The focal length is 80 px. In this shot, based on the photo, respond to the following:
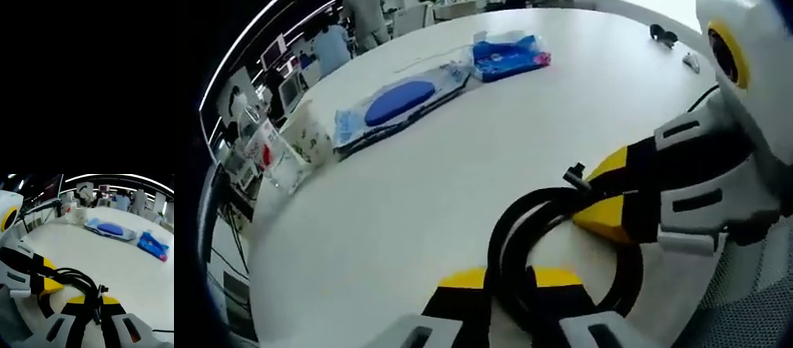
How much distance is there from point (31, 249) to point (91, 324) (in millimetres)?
159

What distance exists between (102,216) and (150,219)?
62.86 inches

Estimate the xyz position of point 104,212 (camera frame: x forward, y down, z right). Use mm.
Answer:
(568, -428, 144)

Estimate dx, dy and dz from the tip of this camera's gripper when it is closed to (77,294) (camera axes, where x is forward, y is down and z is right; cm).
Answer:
(0.1, 0.2, -3.8)

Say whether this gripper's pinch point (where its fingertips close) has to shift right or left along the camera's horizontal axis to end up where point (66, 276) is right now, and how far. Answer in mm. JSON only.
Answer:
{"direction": "left", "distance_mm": 60}

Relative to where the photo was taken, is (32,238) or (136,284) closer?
(136,284)

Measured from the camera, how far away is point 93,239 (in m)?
0.243

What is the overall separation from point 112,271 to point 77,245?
5.02 inches

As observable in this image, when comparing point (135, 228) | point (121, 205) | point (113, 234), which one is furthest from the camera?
point (121, 205)

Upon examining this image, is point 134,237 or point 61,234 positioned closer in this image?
point 134,237

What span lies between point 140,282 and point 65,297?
15.7 centimetres

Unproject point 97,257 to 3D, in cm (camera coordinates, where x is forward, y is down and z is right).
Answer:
(18.7, -0.9, 2.5)

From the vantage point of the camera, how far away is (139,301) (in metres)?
0.104

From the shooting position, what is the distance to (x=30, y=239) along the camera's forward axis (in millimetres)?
295

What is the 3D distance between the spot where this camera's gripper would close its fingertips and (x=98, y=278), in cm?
3.2

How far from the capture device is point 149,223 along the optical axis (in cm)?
49.4

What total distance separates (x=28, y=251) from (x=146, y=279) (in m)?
0.243

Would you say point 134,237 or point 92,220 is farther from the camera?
point 92,220

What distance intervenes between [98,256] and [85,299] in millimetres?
123

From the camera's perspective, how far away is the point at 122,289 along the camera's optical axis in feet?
0.418

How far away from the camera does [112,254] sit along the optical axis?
19.2 cm

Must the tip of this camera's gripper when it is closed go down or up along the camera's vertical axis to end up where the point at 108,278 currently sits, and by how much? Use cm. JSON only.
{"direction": "up", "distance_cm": 2.3}

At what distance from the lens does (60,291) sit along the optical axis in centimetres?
13.0

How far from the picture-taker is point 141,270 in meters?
0.152

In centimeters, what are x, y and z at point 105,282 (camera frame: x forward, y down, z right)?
(14.1, 4.1, 3.5)

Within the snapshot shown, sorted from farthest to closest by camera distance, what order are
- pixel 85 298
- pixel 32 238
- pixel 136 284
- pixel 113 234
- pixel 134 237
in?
pixel 32 238 → pixel 113 234 → pixel 134 237 → pixel 136 284 → pixel 85 298

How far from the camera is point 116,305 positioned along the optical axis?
0.235ft
